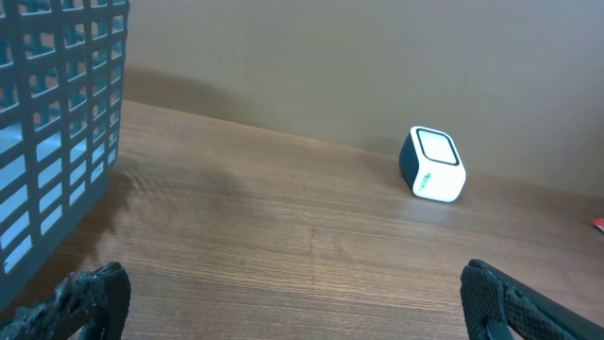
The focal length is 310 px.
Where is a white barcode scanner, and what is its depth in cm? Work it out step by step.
Position in the image: (432, 170)
Opposite edges: (399, 157), (465, 171)
Apparent span = √((465 - 399)² + (171 - 157)²) = 67 px
Real span ≈ 11.9 cm
Depth = focal length × real span / apparent span = 310 × 11.9 / 67 = 55.1 cm
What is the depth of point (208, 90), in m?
0.579
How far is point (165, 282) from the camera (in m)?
0.274
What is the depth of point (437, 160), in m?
0.518
